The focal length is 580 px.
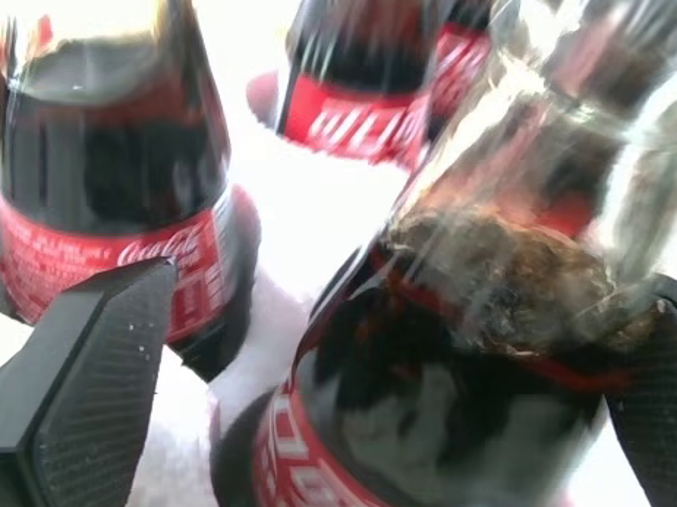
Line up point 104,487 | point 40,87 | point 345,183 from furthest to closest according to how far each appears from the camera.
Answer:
1. point 345,183
2. point 40,87
3. point 104,487

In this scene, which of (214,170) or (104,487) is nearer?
(104,487)

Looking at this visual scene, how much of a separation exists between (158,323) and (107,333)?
21 mm

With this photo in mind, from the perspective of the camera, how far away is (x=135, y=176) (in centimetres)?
11.2

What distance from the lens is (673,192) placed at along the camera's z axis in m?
0.065

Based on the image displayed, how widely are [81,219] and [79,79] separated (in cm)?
2.7

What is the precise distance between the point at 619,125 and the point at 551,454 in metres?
0.046

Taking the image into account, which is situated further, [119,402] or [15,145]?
[15,145]

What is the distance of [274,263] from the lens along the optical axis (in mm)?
155

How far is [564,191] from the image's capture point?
0.216 ft

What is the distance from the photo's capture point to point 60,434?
0.061 metres

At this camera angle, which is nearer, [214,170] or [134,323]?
[134,323]

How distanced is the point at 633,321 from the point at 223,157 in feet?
0.302

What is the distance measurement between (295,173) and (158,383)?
0.306 feet

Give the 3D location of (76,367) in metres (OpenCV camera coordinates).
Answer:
(-0.030, 0.013, 0.065)

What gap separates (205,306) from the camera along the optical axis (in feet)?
0.453

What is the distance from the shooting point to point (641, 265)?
0.234ft

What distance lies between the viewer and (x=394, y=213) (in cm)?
8.5

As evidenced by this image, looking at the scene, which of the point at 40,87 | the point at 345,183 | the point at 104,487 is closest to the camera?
the point at 104,487

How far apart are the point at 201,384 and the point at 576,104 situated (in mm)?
78

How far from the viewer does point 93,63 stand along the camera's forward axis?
0.104m

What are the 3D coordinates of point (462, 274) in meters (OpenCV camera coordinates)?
(0.015, 0.003, 0.073)

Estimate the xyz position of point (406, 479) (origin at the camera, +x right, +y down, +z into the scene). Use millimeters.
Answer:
(9, 31, 81)
